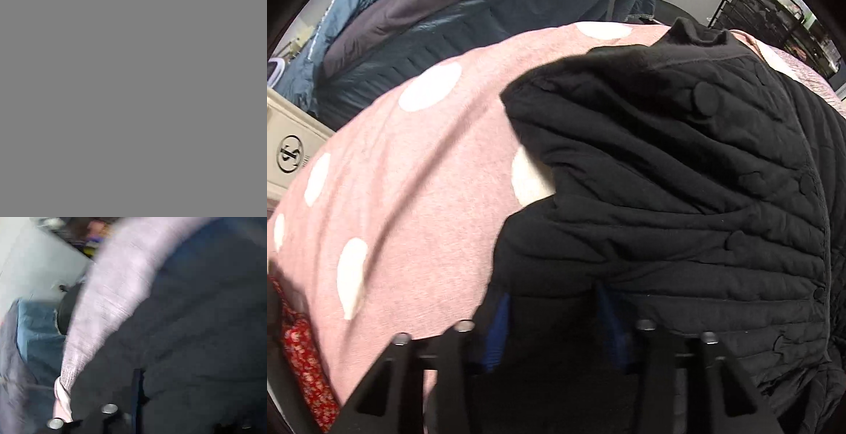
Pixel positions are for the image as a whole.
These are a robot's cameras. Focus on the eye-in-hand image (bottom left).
**Question:** Give me the range from the camera to the spot at pixel (x=3, y=406).
**Answer:** About 0.853 m.

**Question:** Can you see whether the spot at pixel (x=83, y=304) or the spot at pixel (x=74, y=294) is farther from the camera?
**Answer:** The spot at pixel (x=74, y=294).

**Question:** Tell me the distance from the viewpoint to the spot at pixel (x=44, y=417).
**Answer:** About 0.888 m.

**Question:** Depth estimate for the spot at pixel (x=67, y=265), please.
**Answer:** About 1.166 m.

